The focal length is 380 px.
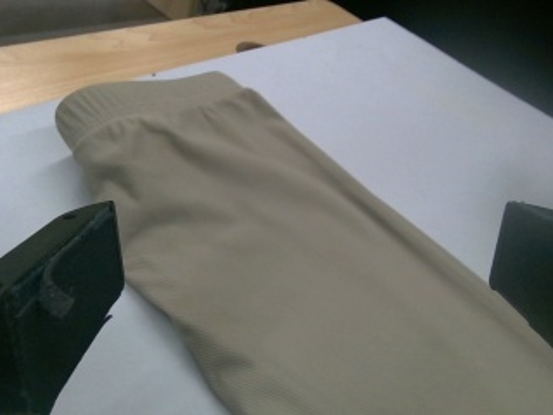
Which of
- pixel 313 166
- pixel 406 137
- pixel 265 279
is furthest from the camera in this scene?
pixel 406 137

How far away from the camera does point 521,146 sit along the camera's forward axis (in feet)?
1.28

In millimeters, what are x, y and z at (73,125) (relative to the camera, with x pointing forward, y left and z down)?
(210, 116, -47)

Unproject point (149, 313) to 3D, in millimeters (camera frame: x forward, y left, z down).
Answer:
(168, 58, 48)

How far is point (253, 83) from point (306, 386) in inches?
9.72

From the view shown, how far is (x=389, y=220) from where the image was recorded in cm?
25.4

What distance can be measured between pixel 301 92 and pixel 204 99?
107 millimetres

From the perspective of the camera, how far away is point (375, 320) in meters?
0.20

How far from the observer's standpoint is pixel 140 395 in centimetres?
14.6

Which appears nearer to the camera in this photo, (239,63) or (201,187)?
(201,187)

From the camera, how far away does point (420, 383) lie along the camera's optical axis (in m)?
0.18

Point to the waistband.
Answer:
(151,102)

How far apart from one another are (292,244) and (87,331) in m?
0.15

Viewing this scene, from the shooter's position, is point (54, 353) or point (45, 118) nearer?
point (54, 353)

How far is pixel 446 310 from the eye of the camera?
0.22 metres

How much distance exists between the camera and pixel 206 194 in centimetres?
22.3

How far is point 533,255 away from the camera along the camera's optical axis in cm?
8.0

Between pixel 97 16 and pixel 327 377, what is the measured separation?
1.92 meters
